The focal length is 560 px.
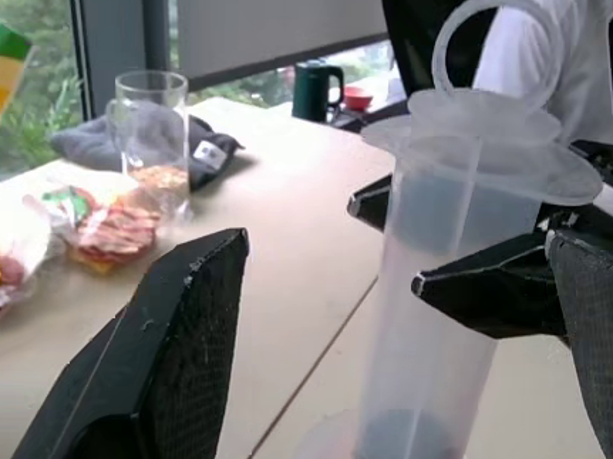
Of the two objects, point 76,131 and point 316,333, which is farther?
point 76,131

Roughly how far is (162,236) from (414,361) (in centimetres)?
37.3

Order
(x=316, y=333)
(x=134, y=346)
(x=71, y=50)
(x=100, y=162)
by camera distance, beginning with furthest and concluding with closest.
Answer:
1. (x=71, y=50)
2. (x=100, y=162)
3. (x=316, y=333)
4. (x=134, y=346)

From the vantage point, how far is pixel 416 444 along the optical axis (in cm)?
17.9

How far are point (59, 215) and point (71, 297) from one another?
64 mm

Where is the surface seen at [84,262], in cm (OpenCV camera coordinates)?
(-17.0, 2.5, 44.4)

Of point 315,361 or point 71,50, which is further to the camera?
point 71,50

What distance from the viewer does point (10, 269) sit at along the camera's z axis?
1.318 ft

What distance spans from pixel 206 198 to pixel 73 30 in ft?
2.152

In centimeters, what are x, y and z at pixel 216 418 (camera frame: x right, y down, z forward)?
(-1.3, 2.8, 8.4)

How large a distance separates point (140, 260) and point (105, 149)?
0.589 feet

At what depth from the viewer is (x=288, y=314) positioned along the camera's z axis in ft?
1.410

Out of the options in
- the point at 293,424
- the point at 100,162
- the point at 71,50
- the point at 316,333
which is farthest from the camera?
the point at 71,50

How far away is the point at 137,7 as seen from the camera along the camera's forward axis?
97.6 cm

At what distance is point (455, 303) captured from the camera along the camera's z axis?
13.1 centimetres

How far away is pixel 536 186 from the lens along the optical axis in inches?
5.25

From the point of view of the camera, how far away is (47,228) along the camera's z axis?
16.55 inches

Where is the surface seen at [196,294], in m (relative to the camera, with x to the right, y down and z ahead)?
(-0.015, 0.009, 0.078)

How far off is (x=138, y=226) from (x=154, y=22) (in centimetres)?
64.1

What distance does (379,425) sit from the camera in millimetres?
185

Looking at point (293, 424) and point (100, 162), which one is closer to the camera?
point (293, 424)

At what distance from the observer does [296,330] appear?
1.366 feet

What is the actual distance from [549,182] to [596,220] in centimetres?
3.4
